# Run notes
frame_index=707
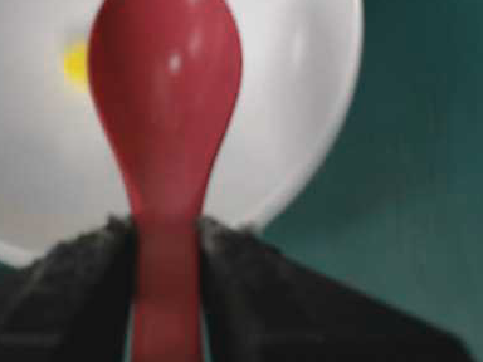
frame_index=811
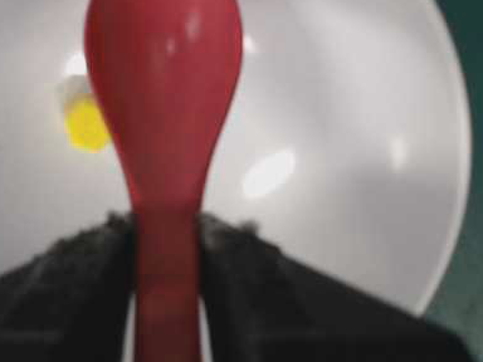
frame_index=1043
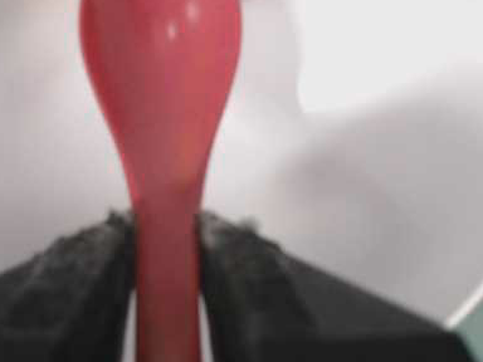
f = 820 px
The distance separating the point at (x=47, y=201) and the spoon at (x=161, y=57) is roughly 0.063 meters.
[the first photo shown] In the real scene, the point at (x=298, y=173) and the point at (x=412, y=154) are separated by 0.091 meters, point to point.
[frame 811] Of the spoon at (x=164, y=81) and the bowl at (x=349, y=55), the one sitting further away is the bowl.
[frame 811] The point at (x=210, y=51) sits 0.177 meters from the camera.
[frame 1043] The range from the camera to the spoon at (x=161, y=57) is 0.183 meters.
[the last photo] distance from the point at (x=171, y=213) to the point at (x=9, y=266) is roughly 0.066 meters
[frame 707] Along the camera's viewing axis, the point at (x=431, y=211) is 0.325 meters out.
